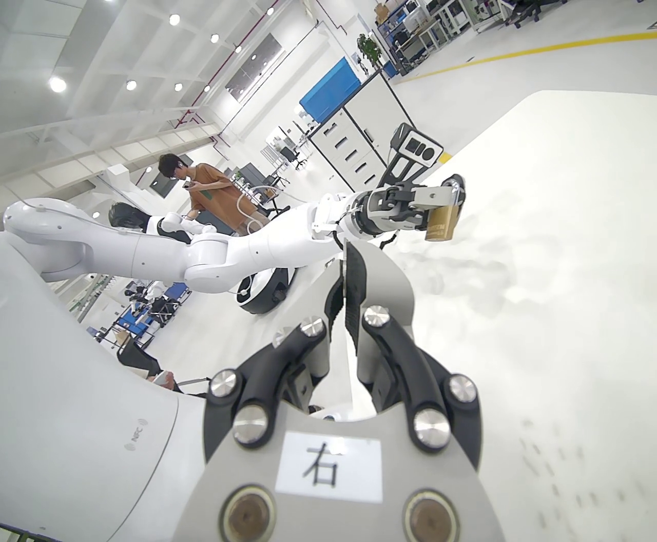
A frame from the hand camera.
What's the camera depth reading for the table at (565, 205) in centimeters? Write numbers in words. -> Thirty-one centimetres.
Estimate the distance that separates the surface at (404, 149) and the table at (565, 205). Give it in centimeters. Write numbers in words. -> Twenty-two centimetres.
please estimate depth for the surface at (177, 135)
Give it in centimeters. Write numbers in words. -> Five hundred ninety-one centimetres.
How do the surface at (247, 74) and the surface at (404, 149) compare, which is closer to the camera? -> The surface at (404, 149).
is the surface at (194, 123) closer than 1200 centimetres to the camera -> Yes.
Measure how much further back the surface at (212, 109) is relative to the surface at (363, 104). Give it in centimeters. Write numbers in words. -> Four hundred four centimetres.
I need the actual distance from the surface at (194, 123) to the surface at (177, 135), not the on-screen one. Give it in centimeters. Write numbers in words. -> Fifty-four centimetres.
